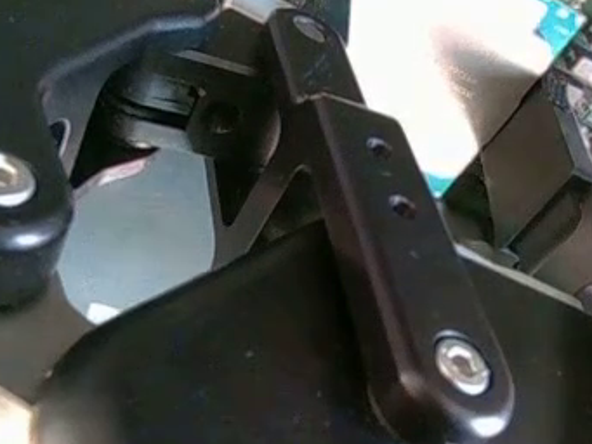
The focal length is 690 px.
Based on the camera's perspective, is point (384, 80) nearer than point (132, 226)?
Yes

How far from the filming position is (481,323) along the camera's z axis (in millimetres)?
79

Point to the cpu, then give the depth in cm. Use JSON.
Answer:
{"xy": [453, 30], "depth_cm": 16.4}

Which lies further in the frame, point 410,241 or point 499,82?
point 499,82

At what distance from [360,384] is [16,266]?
0.127ft

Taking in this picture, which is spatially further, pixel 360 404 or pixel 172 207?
pixel 172 207

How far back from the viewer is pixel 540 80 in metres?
0.169

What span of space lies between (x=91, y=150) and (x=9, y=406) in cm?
5.6

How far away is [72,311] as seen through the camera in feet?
0.269

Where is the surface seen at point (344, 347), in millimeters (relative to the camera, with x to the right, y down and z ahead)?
(6, 15, 79)

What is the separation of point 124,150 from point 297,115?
3.4cm

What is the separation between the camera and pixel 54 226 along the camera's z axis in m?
0.075

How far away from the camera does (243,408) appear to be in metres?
0.069

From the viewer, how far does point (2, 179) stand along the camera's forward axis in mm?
76

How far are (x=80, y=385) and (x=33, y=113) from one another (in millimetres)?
35

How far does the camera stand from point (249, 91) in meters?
0.123

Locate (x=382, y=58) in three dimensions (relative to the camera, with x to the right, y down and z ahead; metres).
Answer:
(0.021, -0.039, 0.164)

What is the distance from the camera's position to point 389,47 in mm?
163
